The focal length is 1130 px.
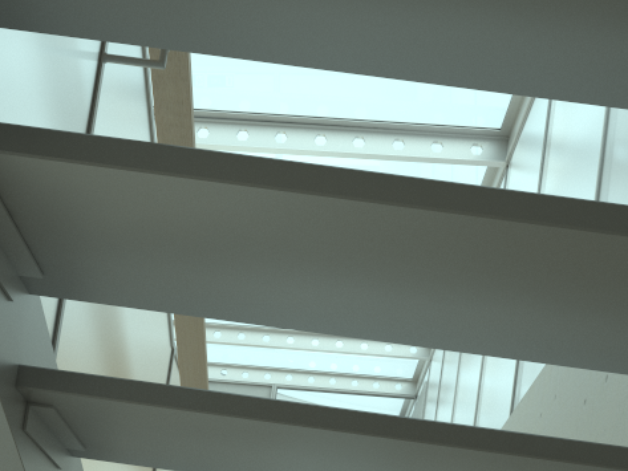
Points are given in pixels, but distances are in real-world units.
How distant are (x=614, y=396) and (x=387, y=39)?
3.01m

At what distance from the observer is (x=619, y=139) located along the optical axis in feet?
17.1

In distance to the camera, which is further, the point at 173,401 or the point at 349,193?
the point at 173,401

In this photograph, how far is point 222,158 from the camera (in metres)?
1.48

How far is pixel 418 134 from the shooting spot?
30.9 feet

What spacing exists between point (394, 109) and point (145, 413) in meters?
7.41

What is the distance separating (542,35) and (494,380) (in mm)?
6603

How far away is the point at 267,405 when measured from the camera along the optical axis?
1.85 metres

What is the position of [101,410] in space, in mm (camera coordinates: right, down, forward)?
(-360, 284, 1919)

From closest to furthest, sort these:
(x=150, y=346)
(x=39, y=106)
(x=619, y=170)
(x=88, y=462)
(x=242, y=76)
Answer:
(x=39, y=106), (x=88, y=462), (x=150, y=346), (x=619, y=170), (x=242, y=76)

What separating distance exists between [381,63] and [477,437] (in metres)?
0.64

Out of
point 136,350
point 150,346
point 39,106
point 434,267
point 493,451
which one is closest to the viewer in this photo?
point 434,267

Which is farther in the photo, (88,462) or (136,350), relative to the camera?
(136,350)

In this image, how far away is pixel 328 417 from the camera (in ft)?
6.05

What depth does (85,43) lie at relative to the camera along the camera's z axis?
2.28 meters

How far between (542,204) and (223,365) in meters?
14.5

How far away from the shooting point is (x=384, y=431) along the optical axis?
6.02ft

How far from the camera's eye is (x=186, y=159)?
1.47m

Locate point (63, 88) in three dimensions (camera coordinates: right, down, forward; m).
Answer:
(-0.44, -0.24, 2.14)

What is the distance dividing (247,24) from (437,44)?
221 mm

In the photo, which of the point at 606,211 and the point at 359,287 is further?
the point at 359,287

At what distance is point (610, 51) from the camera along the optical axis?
4.62ft

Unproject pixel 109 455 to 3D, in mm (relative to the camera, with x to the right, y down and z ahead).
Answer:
(-408, 421, 2236)
